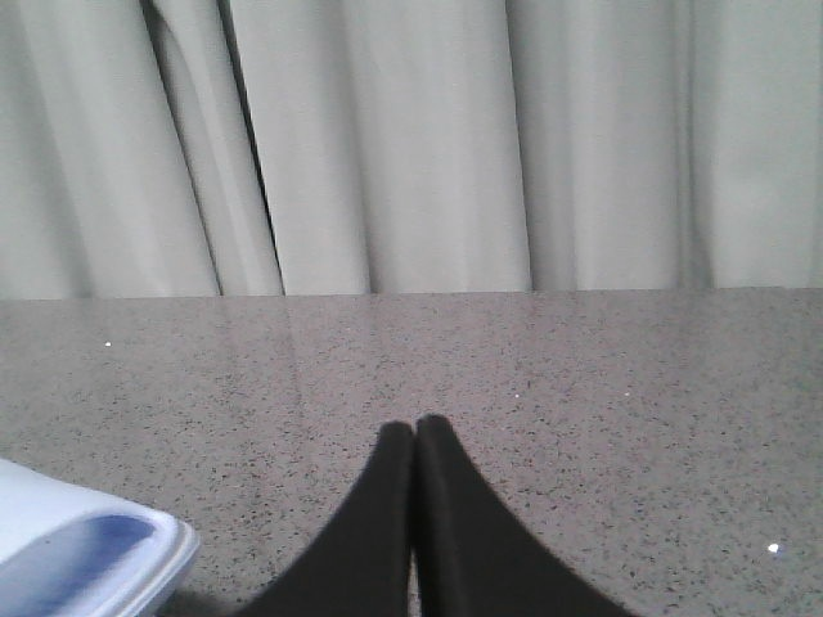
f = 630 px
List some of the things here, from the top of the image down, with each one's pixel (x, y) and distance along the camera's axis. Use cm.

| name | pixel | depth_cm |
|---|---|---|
| white curtain | [148, 148] | 66.3 |
| white plastic container | [67, 550] | 22.2 |

